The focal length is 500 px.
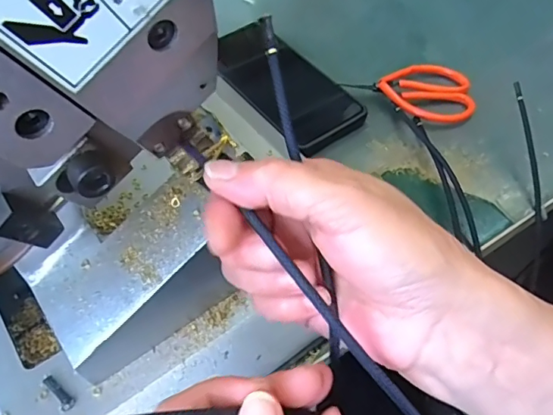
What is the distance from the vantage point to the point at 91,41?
0.14 m

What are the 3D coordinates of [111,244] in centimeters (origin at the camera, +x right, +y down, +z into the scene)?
(-8.7, 2.0, 26.2)

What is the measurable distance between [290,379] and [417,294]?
0.06 meters

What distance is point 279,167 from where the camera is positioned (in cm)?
17.7

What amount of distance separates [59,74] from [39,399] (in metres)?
0.20

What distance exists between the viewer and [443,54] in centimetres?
48.8

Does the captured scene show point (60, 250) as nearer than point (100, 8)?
No

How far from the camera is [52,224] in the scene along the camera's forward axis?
19.4cm

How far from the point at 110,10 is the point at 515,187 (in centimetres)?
35.1

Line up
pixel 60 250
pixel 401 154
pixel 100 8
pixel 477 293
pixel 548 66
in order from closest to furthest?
pixel 100 8 < pixel 477 293 < pixel 60 250 < pixel 401 154 < pixel 548 66

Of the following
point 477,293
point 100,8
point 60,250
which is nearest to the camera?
point 100,8

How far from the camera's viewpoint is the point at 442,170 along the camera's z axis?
1.245 ft

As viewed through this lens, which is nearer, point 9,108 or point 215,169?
point 9,108

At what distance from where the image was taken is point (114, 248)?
0.856 feet

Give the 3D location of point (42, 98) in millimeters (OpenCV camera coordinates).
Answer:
(-67, -31, 143)

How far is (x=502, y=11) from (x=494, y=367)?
45.8cm

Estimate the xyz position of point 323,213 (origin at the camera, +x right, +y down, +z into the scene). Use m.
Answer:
(0.016, 0.002, 0.173)

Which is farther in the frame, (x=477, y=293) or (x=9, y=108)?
(x=477, y=293)

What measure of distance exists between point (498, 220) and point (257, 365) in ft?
0.69

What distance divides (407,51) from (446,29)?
57 millimetres

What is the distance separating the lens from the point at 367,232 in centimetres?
17.1

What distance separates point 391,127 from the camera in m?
0.43

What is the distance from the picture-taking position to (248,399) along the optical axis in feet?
0.57
